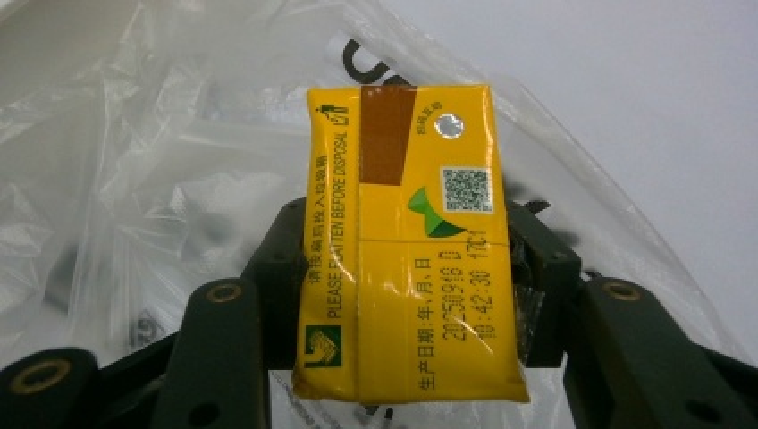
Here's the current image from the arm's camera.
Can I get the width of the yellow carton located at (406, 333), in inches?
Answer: Probably around 1.6 in.
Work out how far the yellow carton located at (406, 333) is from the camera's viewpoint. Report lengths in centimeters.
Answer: About 7.3 cm.
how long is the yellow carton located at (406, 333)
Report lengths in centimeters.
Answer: I'd say 6.6 cm.
